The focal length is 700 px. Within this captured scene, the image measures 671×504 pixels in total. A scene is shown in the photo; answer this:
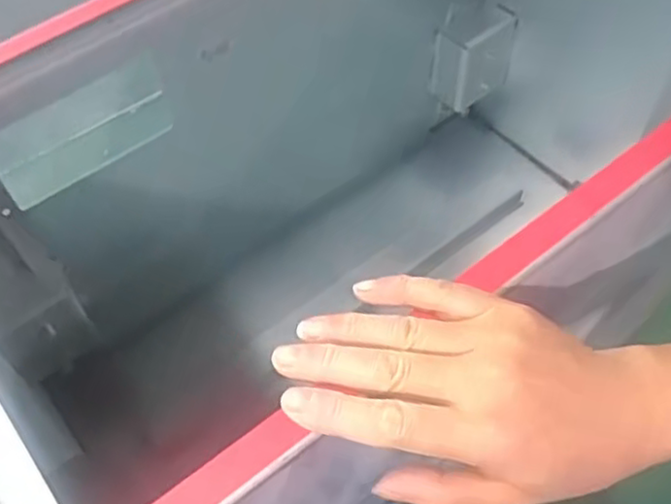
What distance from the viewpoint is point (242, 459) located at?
0.862ft

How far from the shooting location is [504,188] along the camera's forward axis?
735mm

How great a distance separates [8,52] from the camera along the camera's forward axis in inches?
16.14

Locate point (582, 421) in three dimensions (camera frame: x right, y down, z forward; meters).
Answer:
(0.092, 0.064, 0.259)

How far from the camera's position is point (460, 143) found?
2.563 feet

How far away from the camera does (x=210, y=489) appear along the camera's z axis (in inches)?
10.13

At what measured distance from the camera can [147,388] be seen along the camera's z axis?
63.0 centimetres

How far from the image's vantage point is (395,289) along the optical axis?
29.3cm

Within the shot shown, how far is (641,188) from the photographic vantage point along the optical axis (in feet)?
1.09

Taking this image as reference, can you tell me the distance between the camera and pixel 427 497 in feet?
0.92
